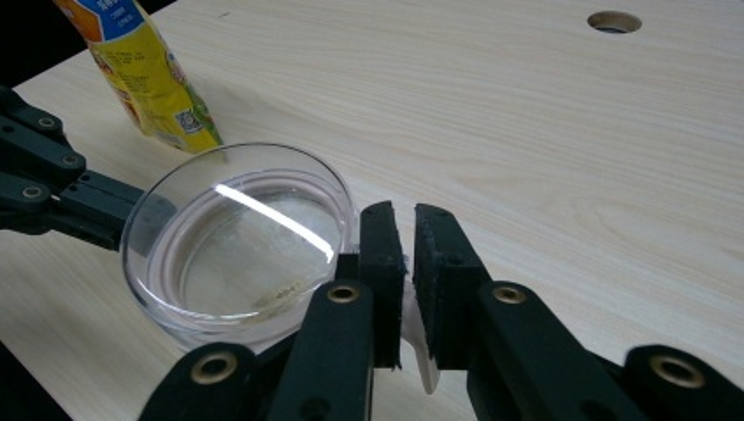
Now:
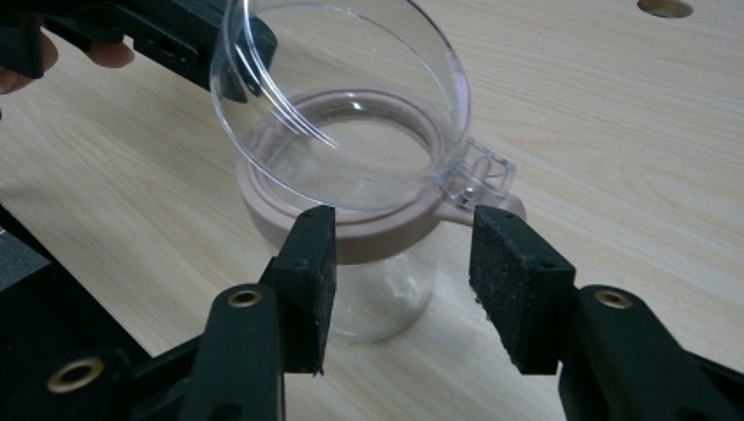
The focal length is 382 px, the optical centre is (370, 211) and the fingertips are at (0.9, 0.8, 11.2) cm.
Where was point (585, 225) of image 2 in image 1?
[536, 268]
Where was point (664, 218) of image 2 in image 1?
[613, 253]
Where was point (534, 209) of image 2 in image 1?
[485, 255]
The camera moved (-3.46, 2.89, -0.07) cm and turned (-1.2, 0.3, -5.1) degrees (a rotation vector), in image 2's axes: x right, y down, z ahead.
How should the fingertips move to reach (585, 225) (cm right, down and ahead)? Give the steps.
Same point in image 1: (536, 268)
Lens distortion: small
With the camera's turn undone = (536, 268) rotated by (1.2, -0.3, 5.1) degrees = (528, 274)
Parallax in x = 528 − 585 = -57 px
Pixels from centre = 528 − 370 = 158 px
Depth = (focal length × move right − pixels from centre × move ahead) / parallax = (382 × (-3.46) − 158 × (-0.07)) / (-57) = (-1321.72 − (-11.06)) / (-57) = -1310.66 / (-57) = 23.0 cm
Right of the camera = (x − centre x) × depth / focal length = (585 − 370) × 23.0 / 382 = 12.9 cm
Down from the camera = (y − centre y) × depth / focal length = (225 − 211) × 23.0 / 382 = 0.8 cm
Offset = (right, down, depth) − fingertips = (12.9, 0.8, 23.0) − (0.9, 0.8, 11.2) = (12.0, 0.0, 11.8) cm
Would closing now pinch that exact spot? no
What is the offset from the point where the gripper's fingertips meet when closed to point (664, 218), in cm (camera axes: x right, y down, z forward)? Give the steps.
Same point in image 1: (613, 253)
Lens distortion: small
With the camera's turn undone = (613, 253) rotated by (1.2, -0.3, 5.1) degrees = (605, 266)
Parallax in x = 605 − 664 = -59 px
Pixels from centre = 605 − 370 = 235 px
Depth = (focal length × move right − pixels from centre × move ahead) / parallax = (382 × (-3.46) − 235 × (-0.07)) / (-59) = (-1321.72 − (-16.45)) / (-59) = -1305.27 / (-59) = 22.1 cm
Right of the camera ≈ 17.2 cm
Down from the camera ≈ 0.4 cm
Offset = (right, down, depth) − fingertips = (17.2, 0.4, 22.1) − (0.9, 0.8, 11.2) = (16.3, -0.4, 10.9) cm
Would closing now pinch that exact spot? no
